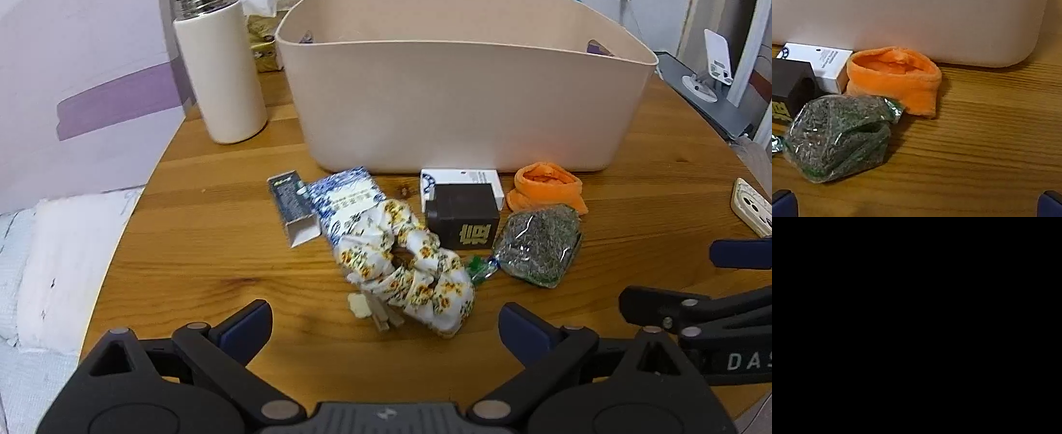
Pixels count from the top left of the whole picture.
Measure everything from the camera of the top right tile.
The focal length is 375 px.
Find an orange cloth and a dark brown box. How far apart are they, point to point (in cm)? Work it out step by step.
Orange cloth: at (895, 74), depth ≈ 22.7 cm
Dark brown box: at (779, 91), depth ≈ 21.7 cm
Gap in the image plane ≈ 7.1 cm
Depth gap = 22.7 - 21.7 = 1.0 cm
Straight-line distance = √(gap in the image plane² + depth gap²) = √(7.1² + 1.0²) = 7.2 cm
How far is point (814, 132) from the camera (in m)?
0.204
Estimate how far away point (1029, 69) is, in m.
0.260
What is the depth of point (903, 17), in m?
0.229
